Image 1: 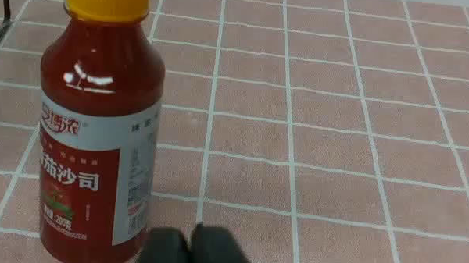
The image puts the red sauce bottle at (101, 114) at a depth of 26.8 cm.
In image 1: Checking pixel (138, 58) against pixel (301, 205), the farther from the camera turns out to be pixel (301, 205).
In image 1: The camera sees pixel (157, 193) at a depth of 37.8 cm.
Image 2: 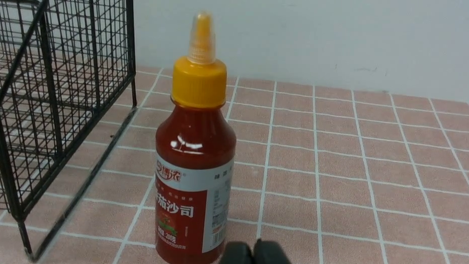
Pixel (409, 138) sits 50.9 cm from the camera.
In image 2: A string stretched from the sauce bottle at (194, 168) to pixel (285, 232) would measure 12.8 cm.
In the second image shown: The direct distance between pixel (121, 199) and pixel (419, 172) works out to 28.7 cm.
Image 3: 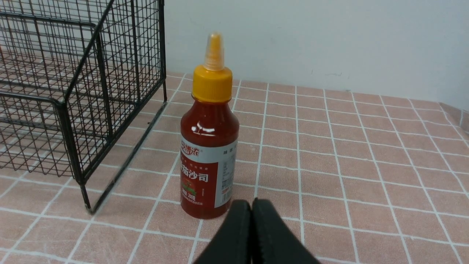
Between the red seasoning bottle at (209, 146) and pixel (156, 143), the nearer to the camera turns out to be the red seasoning bottle at (209, 146).
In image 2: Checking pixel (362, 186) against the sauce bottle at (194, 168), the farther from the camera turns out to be pixel (362, 186).
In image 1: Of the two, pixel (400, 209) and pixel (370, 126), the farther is pixel (370, 126).
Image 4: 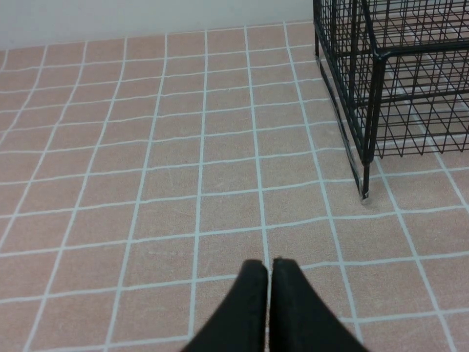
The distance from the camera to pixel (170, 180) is 36.1 cm.
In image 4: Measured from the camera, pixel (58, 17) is 54.1 cm away.
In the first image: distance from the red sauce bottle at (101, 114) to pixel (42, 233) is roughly 9.2 cm
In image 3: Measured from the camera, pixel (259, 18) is 54.3 cm away.
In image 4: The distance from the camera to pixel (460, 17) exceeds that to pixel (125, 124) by 10.0 cm.
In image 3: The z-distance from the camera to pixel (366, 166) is 42.2 cm.
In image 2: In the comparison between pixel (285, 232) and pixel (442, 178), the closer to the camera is pixel (285, 232).
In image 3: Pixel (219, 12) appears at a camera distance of 54.3 cm.
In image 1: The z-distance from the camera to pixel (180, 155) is 40.6 cm.
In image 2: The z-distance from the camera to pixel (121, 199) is 38.5 cm.
